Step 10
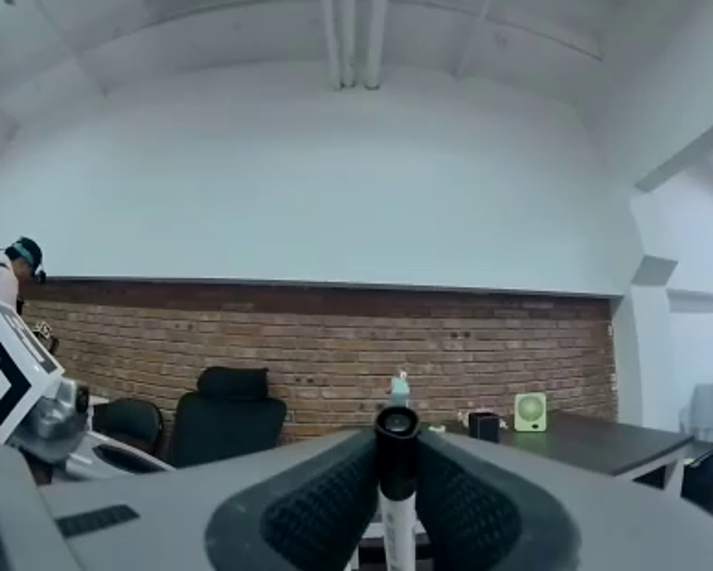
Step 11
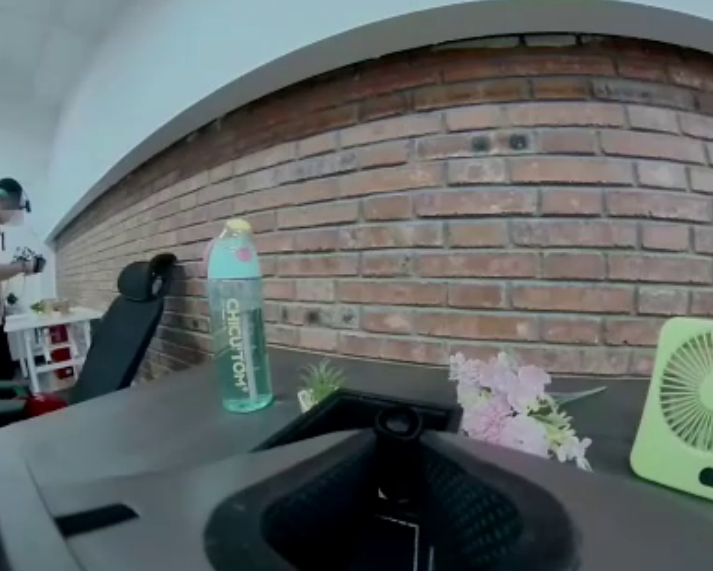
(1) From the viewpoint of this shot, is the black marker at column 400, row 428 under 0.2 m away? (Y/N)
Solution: Y
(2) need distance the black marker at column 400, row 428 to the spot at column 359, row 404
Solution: roughly 0.09 m
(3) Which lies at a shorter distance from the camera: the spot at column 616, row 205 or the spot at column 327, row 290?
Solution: the spot at column 616, row 205
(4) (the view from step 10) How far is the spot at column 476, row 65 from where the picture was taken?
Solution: roughly 1.66 m
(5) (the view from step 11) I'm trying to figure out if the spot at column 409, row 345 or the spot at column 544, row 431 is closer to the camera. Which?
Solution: the spot at column 544, row 431
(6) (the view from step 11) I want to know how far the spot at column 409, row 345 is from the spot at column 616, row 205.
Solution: roughly 0.49 m
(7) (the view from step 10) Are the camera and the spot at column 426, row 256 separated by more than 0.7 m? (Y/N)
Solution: Y
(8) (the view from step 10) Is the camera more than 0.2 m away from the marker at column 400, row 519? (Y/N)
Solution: N
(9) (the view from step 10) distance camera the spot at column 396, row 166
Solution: roughly 1.47 m
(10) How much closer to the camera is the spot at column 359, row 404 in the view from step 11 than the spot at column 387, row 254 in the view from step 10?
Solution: 1.15 m
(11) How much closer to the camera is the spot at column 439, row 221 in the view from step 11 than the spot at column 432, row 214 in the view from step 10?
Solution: 0.87 m
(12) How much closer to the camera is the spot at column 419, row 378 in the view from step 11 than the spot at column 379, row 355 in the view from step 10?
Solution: 0.87 m
